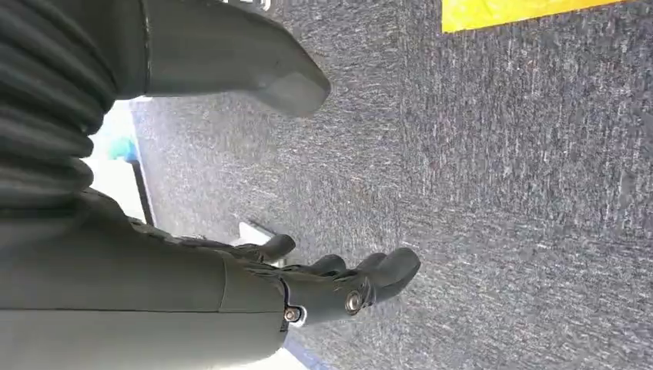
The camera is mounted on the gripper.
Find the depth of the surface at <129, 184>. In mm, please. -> 2229 millimeters
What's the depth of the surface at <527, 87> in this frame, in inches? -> 19.6 inches
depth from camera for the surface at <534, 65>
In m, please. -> 0.485 meters
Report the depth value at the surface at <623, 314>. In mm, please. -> 480 millimeters
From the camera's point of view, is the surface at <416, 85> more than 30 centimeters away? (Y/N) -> Y
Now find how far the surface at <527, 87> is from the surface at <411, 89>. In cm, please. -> 20.3 centimeters
